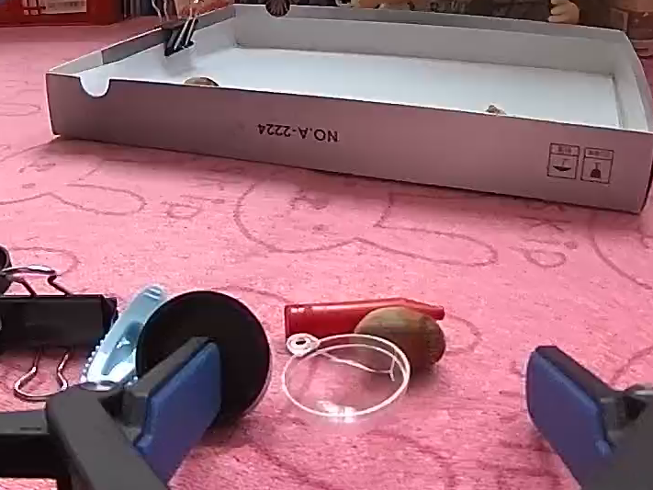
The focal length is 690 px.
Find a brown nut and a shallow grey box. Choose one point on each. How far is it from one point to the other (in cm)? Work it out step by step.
Brown nut: at (400, 334), depth ≈ 17.9 cm
Shallow grey box: at (351, 145), depth ≈ 29.7 cm
Offset in the image plane ≈ 6.0 cm
Depth offset = 29.7 − 17.9 = 11.8 cm
Total distance = √(offset in the image plane² + depth offset²) = √(6.0² + 11.8²) = 13.2 cm
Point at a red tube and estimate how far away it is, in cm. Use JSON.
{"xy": [328, 315], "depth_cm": 19.4}
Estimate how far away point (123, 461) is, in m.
0.07
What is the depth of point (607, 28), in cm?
50.8
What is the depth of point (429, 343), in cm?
18.0
